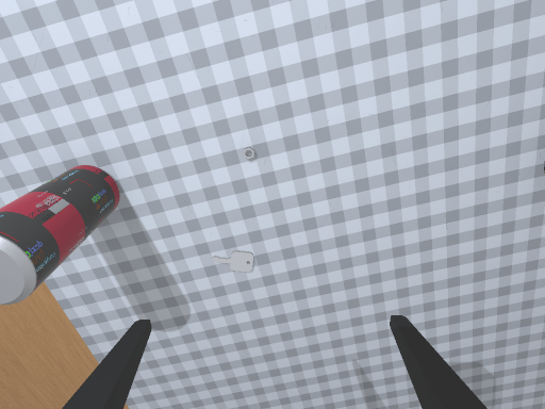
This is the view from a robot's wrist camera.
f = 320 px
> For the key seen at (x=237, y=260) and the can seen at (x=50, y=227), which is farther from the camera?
the key
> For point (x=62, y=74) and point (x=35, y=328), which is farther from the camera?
point (x=35, y=328)
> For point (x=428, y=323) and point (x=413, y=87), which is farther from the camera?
point (x=428, y=323)
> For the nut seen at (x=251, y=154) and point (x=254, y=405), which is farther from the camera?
point (x=254, y=405)
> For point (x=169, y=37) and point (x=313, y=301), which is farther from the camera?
point (x=313, y=301)
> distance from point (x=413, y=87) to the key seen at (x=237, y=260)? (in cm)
24cm
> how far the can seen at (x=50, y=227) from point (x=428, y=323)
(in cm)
41cm
